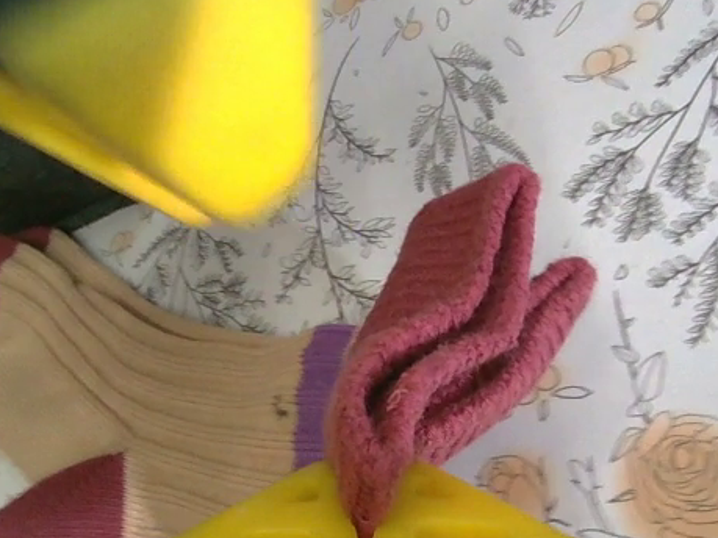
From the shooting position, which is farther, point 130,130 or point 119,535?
point 119,535

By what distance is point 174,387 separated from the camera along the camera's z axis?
205 mm

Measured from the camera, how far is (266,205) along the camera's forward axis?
0.081 m

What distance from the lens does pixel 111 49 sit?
55mm

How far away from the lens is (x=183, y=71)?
0.060 m

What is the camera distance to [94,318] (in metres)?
0.234

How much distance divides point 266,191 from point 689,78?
141 mm

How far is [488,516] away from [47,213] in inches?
10.29

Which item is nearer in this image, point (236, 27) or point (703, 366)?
point (236, 27)

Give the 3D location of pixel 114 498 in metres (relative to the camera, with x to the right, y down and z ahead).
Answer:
(-0.078, 0.073, 0.191)

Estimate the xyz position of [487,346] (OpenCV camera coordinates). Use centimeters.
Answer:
(1.9, 1.2, 9.1)

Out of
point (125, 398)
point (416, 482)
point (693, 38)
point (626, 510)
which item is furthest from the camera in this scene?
point (125, 398)

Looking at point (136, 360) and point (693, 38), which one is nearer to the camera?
point (693, 38)

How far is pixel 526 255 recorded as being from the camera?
102 millimetres

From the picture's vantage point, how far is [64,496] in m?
0.193

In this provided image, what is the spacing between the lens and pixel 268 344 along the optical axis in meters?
0.197

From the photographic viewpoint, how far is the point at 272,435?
17.2cm

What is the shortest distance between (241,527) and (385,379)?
0.027 metres

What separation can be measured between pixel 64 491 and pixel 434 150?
16.3 cm

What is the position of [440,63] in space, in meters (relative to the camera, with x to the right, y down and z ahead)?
(0.028, -0.072, 0.214)

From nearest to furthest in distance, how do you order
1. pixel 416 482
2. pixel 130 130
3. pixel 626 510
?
pixel 130 130, pixel 416 482, pixel 626 510

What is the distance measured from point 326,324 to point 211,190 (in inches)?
4.71

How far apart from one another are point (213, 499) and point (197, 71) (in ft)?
0.480
